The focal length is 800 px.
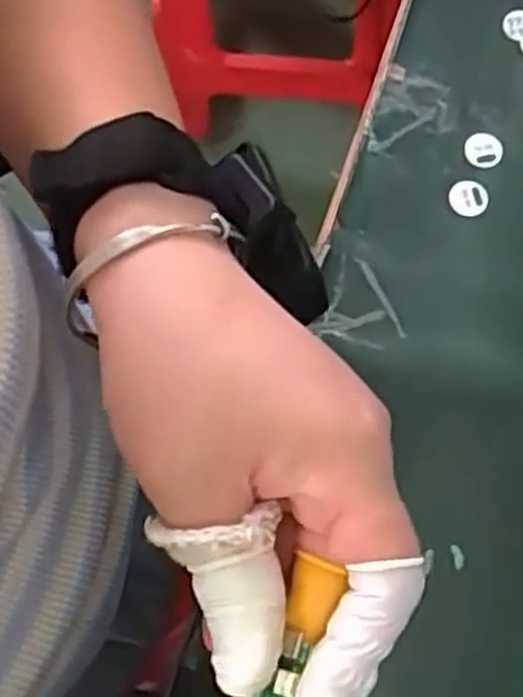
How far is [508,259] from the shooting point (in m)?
0.340

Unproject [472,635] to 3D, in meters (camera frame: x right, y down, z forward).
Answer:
(0.081, 0.110, 0.296)

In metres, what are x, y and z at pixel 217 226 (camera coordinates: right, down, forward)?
(-0.012, -0.036, 0.240)

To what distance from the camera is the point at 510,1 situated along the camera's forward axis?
38.1 centimetres

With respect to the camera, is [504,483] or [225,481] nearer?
[225,481]

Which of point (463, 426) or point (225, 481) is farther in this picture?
point (463, 426)

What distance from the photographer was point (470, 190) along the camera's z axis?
35.1 centimetres

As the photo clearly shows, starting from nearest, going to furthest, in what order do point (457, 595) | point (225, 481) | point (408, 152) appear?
point (225, 481) → point (457, 595) → point (408, 152)

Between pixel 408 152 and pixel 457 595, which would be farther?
pixel 408 152

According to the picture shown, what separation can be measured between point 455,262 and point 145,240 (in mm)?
159

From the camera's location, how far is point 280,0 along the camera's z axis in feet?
4.744

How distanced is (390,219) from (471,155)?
0.050m

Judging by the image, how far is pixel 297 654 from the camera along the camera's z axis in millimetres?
216

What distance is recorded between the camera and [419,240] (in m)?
0.342

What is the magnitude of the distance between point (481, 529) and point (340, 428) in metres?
0.128

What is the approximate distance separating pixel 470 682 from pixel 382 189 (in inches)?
8.13

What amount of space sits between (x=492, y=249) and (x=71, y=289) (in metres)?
0.188

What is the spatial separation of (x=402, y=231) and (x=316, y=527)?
0.552ft

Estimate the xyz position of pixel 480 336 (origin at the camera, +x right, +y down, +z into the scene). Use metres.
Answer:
(0.092, -0.005, 0.328)

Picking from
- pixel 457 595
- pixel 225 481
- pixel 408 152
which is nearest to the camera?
pixel 225 481

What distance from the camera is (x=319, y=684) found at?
0.676 ft

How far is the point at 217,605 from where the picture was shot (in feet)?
0.709

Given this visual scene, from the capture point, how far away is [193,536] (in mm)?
207
